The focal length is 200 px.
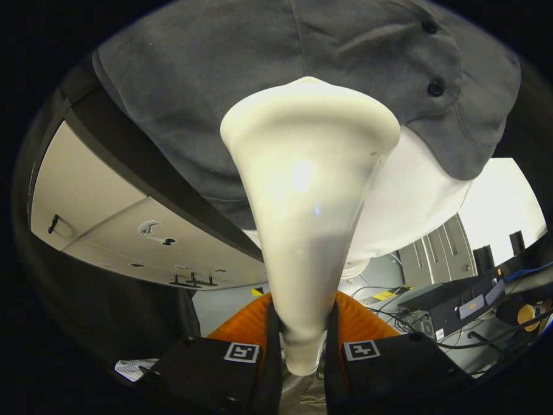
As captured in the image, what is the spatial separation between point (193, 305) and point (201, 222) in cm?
130.0

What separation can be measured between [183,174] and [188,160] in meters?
0.026

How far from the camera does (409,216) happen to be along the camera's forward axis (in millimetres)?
214

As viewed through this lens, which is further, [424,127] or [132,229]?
[132,229]

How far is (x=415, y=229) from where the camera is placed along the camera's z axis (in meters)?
0.231

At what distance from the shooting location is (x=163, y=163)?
0.644ft

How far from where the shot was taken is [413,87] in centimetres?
9.4

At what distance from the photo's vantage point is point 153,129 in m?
0.100

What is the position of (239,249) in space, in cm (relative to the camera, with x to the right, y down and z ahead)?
(-7.8, 10.0, 40.6)

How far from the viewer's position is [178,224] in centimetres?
26.3

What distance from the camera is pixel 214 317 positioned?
3.690ft

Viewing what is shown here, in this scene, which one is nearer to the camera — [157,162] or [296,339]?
[296,339]

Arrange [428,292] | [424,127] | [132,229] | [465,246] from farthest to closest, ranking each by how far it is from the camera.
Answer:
[428,292] → [465,246] → [132,229] → [424,127]

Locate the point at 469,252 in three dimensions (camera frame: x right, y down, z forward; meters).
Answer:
(0.502, 0.135, 0.322)

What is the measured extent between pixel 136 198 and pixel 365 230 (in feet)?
0.942

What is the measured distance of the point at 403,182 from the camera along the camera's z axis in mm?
178

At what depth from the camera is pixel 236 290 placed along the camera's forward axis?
45.83 inches

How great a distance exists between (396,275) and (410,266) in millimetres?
156

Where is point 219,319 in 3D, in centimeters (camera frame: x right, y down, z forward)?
(-41.6, 85.4, 111.5)

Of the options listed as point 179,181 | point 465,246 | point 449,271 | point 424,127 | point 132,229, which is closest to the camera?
point 424,127

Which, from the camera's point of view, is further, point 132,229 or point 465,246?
point 465,246

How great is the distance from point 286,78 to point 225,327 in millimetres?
167

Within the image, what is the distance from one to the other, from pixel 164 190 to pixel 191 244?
0.561 ft
